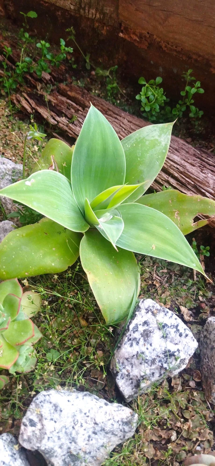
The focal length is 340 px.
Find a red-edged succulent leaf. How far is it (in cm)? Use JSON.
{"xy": [19, 332], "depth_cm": 55.3}
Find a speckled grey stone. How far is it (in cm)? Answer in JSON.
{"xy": [151, 349], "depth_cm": 58.7}
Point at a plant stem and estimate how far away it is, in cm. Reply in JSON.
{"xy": [24, 156], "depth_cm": 62.6}
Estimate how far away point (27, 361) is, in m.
0.566
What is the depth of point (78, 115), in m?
0.826
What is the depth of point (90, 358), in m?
0.598
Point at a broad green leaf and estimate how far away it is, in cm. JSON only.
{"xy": [96, 158], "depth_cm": 63.3}
